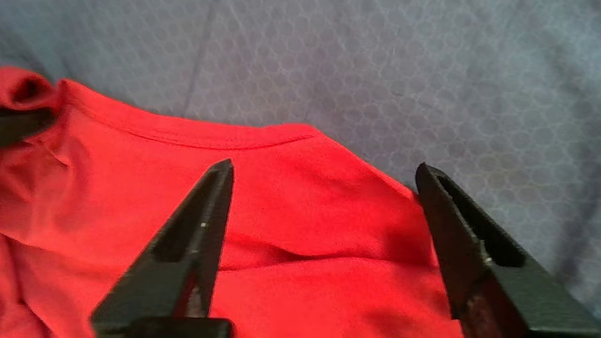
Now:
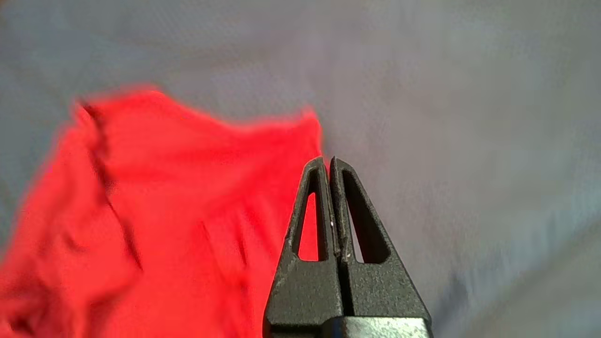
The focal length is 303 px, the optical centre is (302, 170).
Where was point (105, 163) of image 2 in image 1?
out of view
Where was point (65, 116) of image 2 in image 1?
out of view
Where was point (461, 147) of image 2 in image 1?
out of view
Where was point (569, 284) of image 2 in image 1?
out of view
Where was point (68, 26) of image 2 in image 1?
out of view
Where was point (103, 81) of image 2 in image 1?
out of view
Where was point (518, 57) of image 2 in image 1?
out of view
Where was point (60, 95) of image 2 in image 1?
out of view
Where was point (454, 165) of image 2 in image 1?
out of view
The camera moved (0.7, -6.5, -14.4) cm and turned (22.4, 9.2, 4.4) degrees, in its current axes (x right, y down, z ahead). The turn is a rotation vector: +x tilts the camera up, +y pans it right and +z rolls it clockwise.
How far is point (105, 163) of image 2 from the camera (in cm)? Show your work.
Same point in image 1: out of view, so can't triangulate
Depth ≈ 30.4 cm
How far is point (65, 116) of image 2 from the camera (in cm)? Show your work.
Same point in image 1: out of view, so can't triangulate
Depth ≈ 32.4 cm
